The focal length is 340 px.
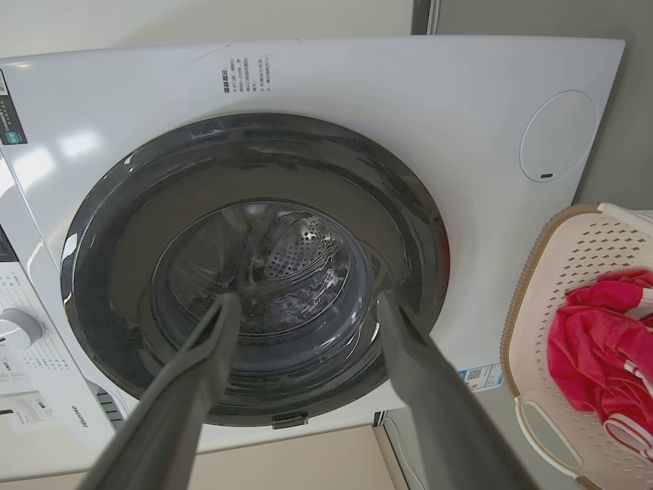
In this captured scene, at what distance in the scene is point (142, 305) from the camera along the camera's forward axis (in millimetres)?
401

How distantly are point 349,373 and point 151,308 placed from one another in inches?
12.30

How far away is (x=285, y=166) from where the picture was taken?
0.332 metres

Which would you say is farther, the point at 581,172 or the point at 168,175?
the point at 581,172

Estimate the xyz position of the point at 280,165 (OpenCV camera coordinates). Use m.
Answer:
(-0.045, -0.078, 0.331)

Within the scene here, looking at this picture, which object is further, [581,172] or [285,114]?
[581,172]

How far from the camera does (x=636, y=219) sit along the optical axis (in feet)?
0.937

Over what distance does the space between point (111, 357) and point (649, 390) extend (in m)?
0.595

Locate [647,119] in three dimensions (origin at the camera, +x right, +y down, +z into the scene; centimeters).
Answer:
(37.3, -14.6, 39.9)

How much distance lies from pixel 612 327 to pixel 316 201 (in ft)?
1.145

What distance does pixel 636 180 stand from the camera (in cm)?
41.8

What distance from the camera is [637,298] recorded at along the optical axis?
38.2 centimetres

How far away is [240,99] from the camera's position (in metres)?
0.323

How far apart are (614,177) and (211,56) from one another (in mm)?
504

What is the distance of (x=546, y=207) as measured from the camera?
1.553 ft

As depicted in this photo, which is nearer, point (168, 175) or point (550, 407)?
point (168, 175)

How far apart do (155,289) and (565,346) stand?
1.658 ft

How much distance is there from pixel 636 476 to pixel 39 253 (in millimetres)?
714

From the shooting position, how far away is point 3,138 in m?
0.302

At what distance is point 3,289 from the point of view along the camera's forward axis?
14.64 inches

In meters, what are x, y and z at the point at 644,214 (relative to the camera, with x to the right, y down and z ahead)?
(0.291, -0.028, 0.317)
